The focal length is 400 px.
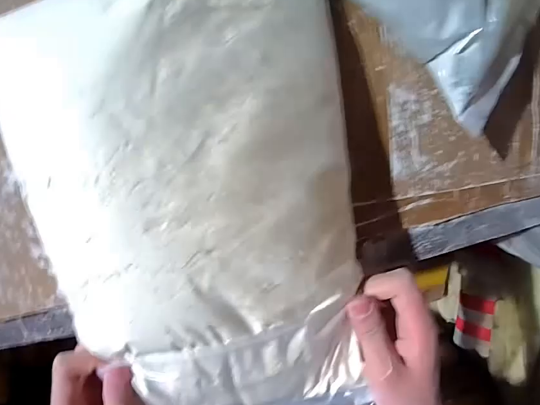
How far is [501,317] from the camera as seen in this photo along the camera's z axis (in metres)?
0.814

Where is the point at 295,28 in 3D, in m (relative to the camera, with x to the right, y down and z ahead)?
(0.016, -0.100, 0.212)

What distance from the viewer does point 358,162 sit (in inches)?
11.08

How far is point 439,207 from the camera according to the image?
31.1cm

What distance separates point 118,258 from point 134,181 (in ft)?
0.127

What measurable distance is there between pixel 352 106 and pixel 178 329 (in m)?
0.186

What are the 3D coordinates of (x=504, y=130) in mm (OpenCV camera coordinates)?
(209, -70, 306)

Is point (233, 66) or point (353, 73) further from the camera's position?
point (353, 73)

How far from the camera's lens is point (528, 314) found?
2.377 ft

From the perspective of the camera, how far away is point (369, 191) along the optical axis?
29.1 centimetres

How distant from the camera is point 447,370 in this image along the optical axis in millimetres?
1000

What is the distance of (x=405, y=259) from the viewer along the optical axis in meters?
0.325

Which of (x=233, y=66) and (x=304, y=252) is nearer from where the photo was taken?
(x=233, y=66)

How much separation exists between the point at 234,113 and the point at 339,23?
0.376ft

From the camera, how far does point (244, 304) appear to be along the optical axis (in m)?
0.207

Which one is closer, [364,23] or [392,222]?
[364,23]

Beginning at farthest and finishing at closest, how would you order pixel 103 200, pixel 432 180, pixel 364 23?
pixel 432 180 → pixel 364 23 → pixel 103 200

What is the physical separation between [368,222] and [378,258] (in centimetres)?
3.8

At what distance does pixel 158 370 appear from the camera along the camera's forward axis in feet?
0.696

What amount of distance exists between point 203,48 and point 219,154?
5.5cm

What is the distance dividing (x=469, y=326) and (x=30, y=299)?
40.68 inches

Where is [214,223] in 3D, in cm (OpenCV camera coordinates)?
(-2.7, 1.0, 19.5)

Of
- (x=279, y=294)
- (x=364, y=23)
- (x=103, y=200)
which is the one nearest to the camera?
(x=103, y=200)
